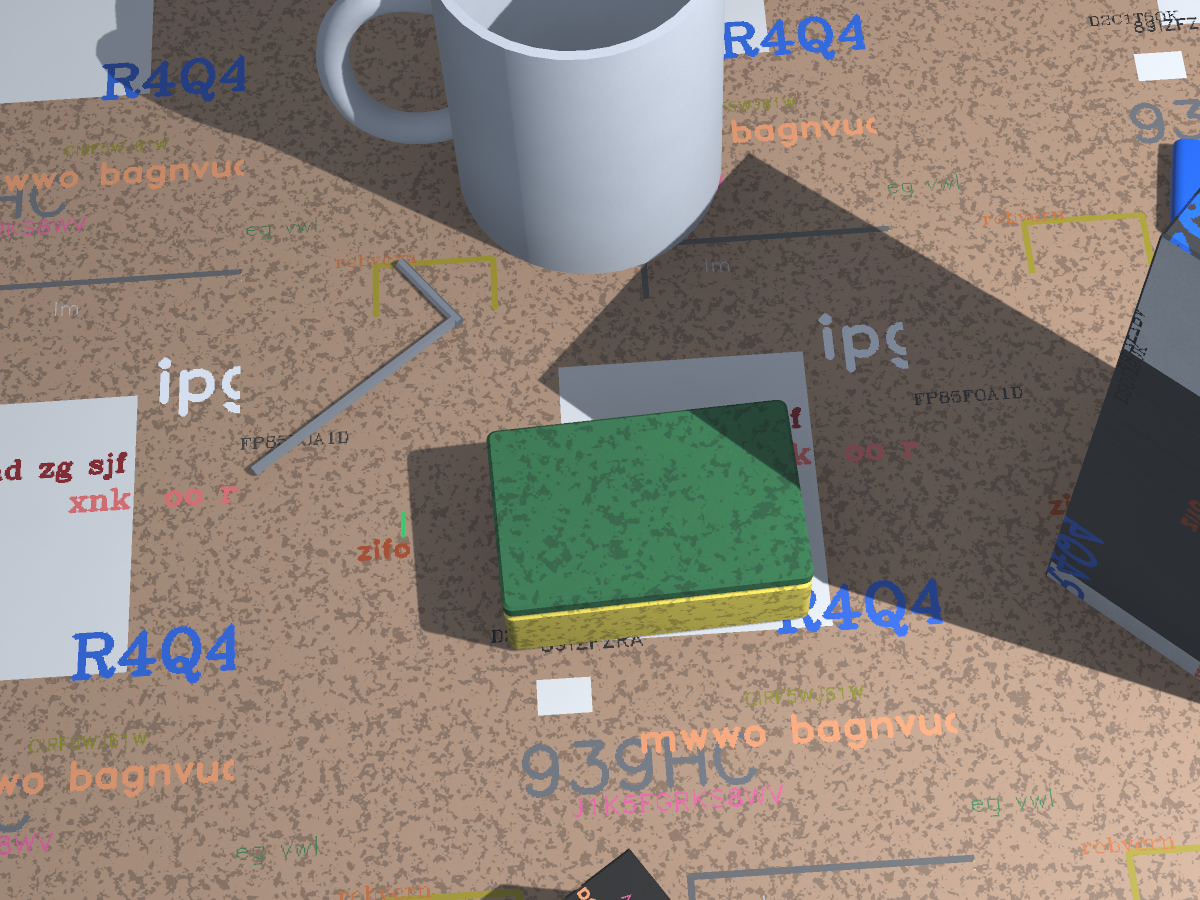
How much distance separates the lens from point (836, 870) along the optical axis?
62.9 cm

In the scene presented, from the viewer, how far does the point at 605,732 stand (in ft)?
2.132

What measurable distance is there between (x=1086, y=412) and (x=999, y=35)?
0.141 meters

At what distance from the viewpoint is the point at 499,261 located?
0.722m

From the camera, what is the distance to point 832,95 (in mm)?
746

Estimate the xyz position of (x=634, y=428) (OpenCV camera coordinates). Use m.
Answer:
(0.010, -0.006, 0.658)

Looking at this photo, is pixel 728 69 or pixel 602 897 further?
pixel 728 69

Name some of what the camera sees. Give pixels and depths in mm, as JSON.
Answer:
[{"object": "hex key", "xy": [378, 376], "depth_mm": 701}]

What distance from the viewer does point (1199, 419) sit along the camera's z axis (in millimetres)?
548

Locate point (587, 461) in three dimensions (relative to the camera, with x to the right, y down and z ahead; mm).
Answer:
(-4, 3, 654)

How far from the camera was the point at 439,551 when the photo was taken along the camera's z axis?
2.222 feet

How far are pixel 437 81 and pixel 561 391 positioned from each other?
4.88 inches

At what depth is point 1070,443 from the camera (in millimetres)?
686

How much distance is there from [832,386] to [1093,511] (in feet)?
0.352

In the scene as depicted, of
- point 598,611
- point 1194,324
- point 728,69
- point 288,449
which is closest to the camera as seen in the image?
point 1194,324

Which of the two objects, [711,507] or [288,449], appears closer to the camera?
[711,507]

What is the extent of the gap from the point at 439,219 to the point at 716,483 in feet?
0.469

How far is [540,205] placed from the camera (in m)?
0.688
